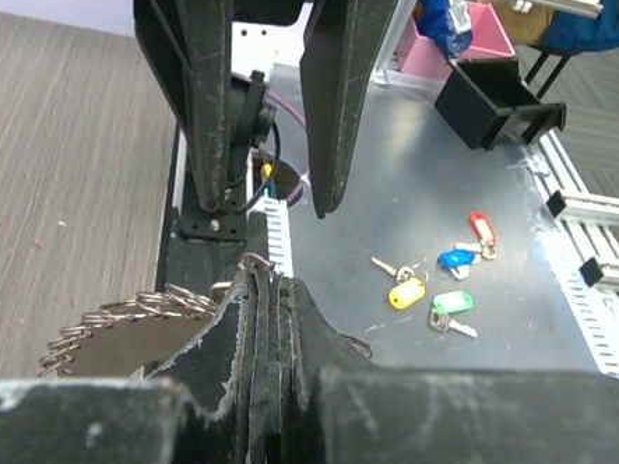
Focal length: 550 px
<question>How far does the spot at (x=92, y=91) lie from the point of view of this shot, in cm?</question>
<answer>about 66.1 centimetres</answer>
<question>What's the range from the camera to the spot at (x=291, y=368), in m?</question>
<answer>about 0.083 metres</answer>
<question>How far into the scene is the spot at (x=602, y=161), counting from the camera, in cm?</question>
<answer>about 246.6 centimetres</answer>
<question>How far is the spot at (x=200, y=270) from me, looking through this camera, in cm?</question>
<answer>about 53.6 centimetres</answer>
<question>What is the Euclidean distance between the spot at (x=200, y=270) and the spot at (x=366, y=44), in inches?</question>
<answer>about 16.2 inches</answer>
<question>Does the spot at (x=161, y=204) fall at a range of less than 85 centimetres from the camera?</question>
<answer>yes</answer>
